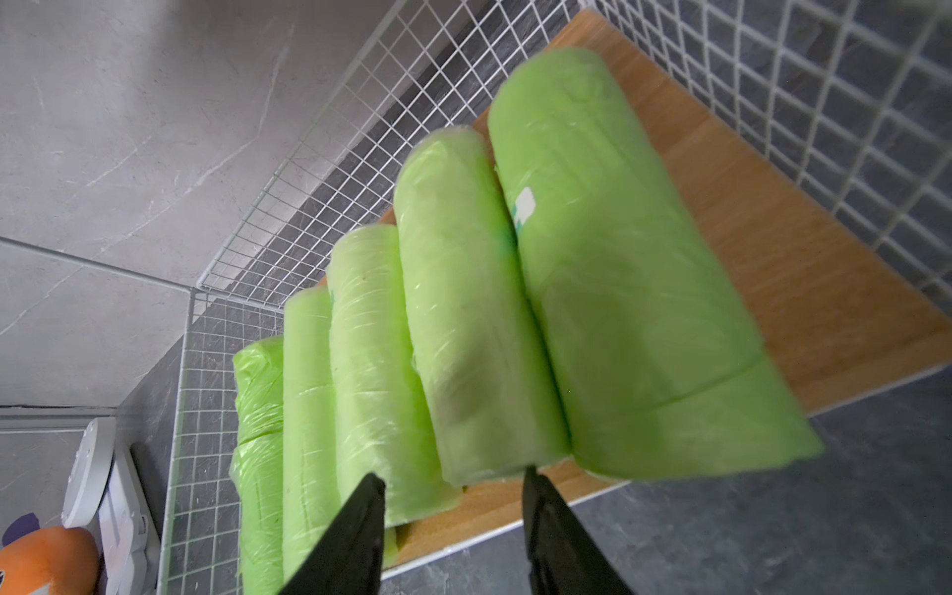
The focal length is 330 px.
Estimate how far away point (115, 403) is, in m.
0.676
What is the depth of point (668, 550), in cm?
11.5
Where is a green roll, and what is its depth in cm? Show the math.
Location: (473, 309)
Endpoints: (424, 139), (511, 475)
Apparent span = √((511 - 424)² + (475 - 139)²) = 347 px
Real span ≈ 12.7 cm
Distance from the camera = focal length · real span / apparent span = 330 · 12.7 / 347 = 12.1 cm
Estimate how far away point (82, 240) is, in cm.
35.0
